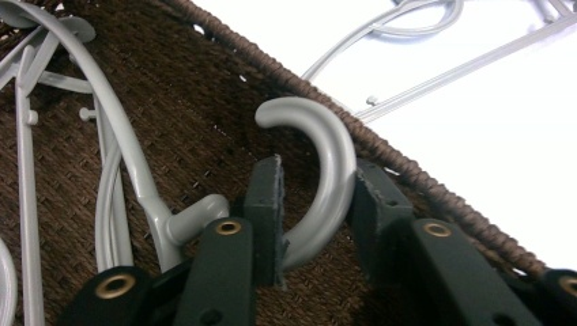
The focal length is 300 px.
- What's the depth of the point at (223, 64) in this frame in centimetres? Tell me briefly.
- 14.5 cm, roughly.
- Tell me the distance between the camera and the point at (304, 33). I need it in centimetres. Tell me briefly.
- Maybe 29.3 cm.
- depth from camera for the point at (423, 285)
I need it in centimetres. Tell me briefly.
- Approximately 5.9 cm.
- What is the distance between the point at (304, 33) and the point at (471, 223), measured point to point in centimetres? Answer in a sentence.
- It's about 24.8 cm.
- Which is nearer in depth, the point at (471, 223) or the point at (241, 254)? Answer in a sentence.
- The point at (241, 254) is in front.
